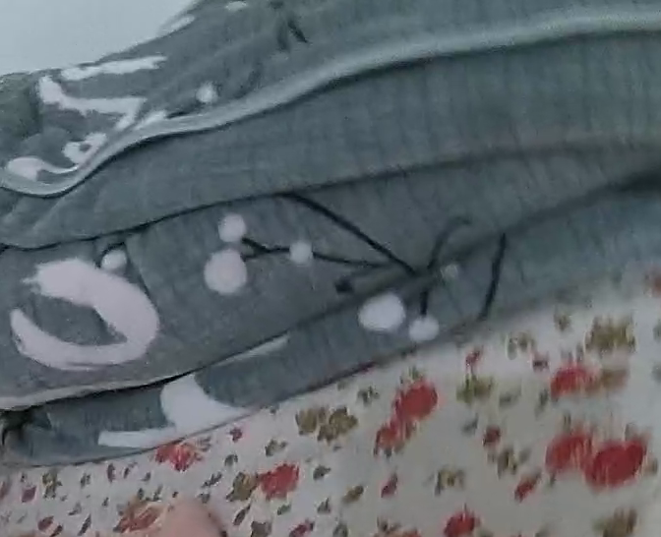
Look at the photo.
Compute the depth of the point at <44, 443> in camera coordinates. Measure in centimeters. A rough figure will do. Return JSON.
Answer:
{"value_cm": 37}
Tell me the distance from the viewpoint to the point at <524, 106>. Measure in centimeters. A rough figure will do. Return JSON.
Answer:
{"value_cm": 24}
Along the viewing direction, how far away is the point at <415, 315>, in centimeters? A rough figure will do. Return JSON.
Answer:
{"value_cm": 29}
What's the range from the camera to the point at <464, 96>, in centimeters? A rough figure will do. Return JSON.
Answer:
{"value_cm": 24}
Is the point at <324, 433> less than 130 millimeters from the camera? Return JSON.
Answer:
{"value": false}
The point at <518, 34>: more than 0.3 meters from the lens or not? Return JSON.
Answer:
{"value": false}
